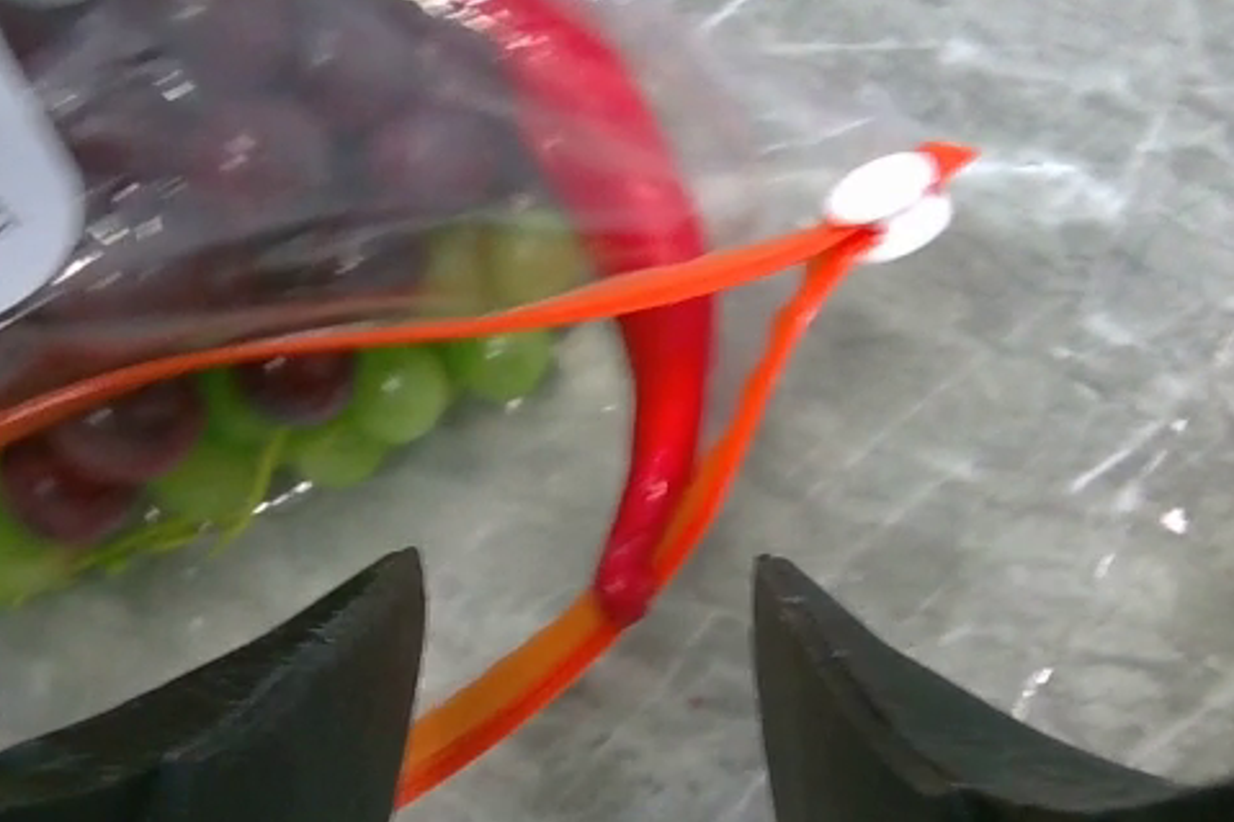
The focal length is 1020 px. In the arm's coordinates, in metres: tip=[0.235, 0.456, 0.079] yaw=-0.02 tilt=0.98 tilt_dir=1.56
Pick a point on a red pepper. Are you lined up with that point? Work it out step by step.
Red pepper: at (632, 189)
Spot straight below the gripper: (604, 574)
Gap right in the picture ≈ 0.007 m
Gap up in the picture ≈ 0.062 m
Picture right, in the arm's axes = (cos(yaw), sin(yaw)) = (cos(-0.02), sin(-0.02)) = (1.000, -0.020)
Picture up, in the arm's axes = (-sin(yaw), cos(yaw)) = (0.020, 1.000)
Move = gap right * picture right + gap up * picture up = 0.007 * (1.000, -0.020) + 0.062 * (0.020, 1.000) = (0.008, 0.062) m
Goal = tip + move = (0.235, 0.456) + (0.008, 0.062) = (0.243, 0.518) m
Distance to move = sqrt(0.008^2 + 0.062^2) = 0.063 m
Lined up (within 0.02 m)? 0.063 >= 0.02, so no
